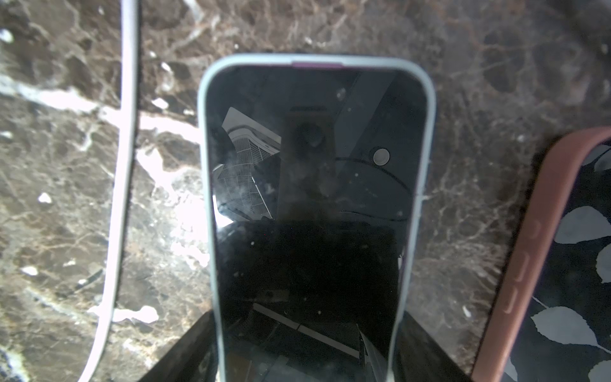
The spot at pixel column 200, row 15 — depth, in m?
Around 0.069 metres.
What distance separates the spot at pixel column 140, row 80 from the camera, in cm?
Depth: 7.4 centimetres.
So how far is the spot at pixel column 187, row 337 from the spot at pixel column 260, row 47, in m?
Close to 0.096 metres.
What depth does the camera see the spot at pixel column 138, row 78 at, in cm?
About 7.4 centimetres from the camera.
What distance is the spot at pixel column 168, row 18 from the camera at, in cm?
The camera is 7.0 centimetres from the spot at pixel column 168, row 18.
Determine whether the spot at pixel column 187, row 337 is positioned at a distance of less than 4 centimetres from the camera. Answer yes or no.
No.
